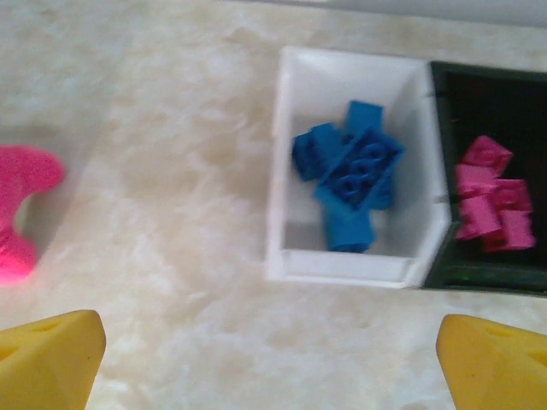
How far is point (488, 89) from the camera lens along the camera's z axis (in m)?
0.284

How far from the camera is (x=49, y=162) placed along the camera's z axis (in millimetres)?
280

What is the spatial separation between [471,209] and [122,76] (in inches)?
13.99

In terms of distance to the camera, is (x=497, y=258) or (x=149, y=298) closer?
(x=149, y=298)

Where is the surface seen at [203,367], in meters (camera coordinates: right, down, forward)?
(-0.049, 0.124, 0.259)

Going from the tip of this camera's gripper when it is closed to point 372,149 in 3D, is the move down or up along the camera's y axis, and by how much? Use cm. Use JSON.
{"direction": "up", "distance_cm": 7.5}

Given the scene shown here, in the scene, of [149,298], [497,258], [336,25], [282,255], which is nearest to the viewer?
[282,255]

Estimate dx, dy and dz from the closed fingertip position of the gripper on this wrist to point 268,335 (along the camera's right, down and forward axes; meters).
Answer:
(0.000, 0.068, 0.176)

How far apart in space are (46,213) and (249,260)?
7.20 inches

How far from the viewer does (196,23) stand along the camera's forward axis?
37.6 centimetres

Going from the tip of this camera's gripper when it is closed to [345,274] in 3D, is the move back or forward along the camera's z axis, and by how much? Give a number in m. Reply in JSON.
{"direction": "forward", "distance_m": 0.159}

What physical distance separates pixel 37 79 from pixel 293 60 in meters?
0.265

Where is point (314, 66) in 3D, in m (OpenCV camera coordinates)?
(0.039, -0.116, 0.275)

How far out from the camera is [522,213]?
283 mm

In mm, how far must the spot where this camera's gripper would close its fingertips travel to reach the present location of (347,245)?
186

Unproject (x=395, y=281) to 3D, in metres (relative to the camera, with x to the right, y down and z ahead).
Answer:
(0.097, 0.056, 0.255)

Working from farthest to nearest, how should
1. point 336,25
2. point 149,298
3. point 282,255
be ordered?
point 336,25, point 149,298, point 282,255

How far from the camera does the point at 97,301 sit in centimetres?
27.0

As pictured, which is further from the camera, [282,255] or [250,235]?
[250,235]

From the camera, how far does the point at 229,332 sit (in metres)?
0.268

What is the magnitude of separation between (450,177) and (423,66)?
0.330 feet

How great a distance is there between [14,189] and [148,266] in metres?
0.113

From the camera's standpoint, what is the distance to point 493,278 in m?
0.257

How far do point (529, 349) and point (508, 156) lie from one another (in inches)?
11.93

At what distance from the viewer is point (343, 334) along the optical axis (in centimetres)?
27.3

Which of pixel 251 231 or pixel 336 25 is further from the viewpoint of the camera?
pixel 336 25

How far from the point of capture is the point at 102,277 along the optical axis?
27.6 cm
